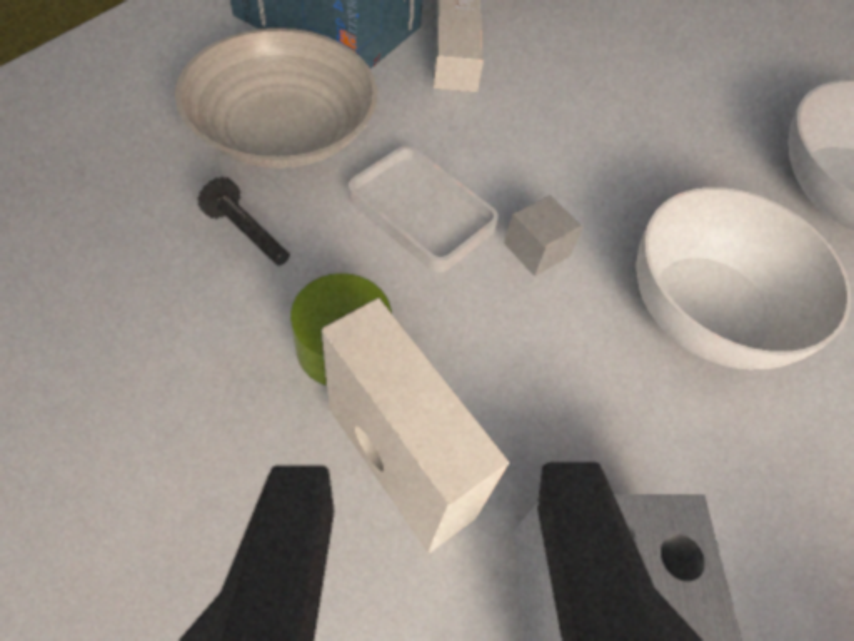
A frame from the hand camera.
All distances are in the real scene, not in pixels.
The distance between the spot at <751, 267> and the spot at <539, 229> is 130 mm.
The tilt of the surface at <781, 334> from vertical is 47°.
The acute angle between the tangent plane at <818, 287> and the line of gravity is 17°.
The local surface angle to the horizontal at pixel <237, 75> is 44°.
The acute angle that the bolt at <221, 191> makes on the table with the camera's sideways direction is 45°.
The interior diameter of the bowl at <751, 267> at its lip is 101 mm.
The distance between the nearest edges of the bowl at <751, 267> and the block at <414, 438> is 129 mm.
